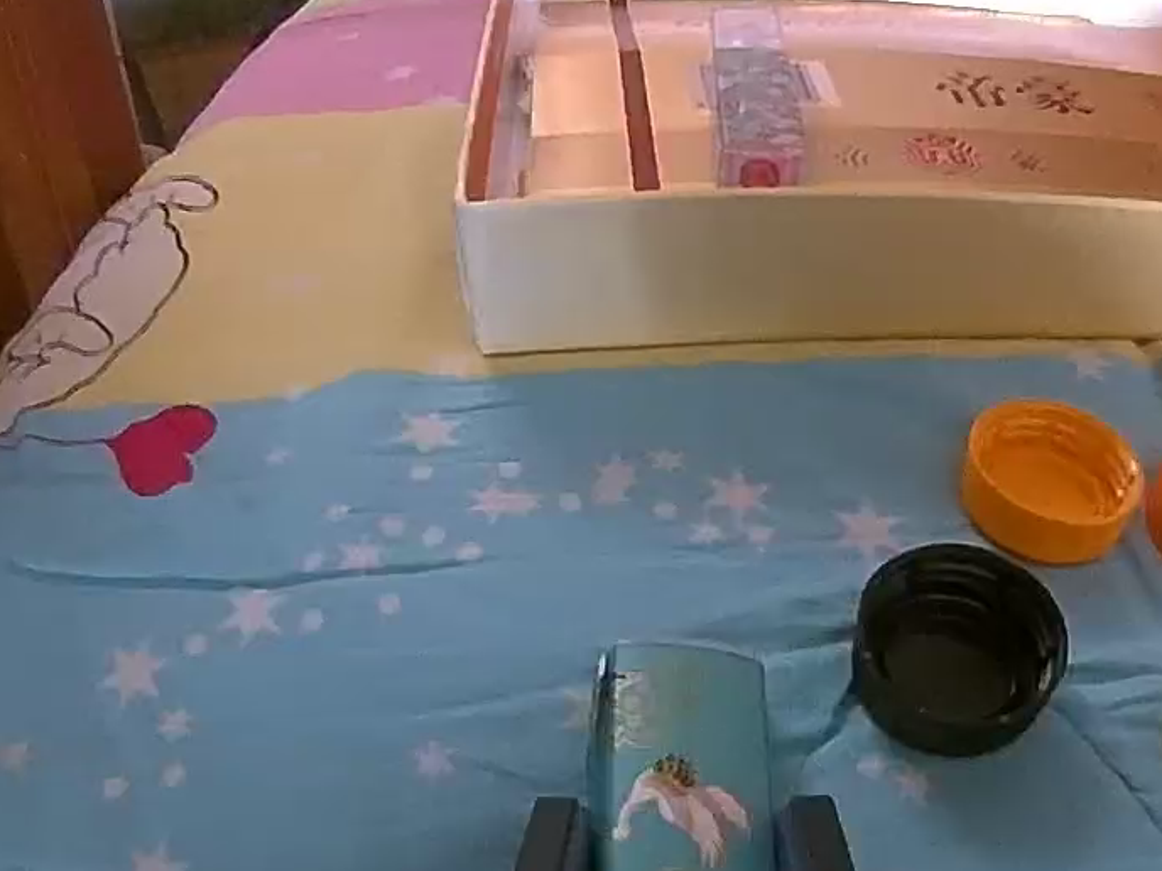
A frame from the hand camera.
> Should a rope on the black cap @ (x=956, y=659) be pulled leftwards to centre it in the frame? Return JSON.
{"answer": "yes"}
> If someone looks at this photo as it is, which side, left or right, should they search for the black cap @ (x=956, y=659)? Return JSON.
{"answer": "right"}
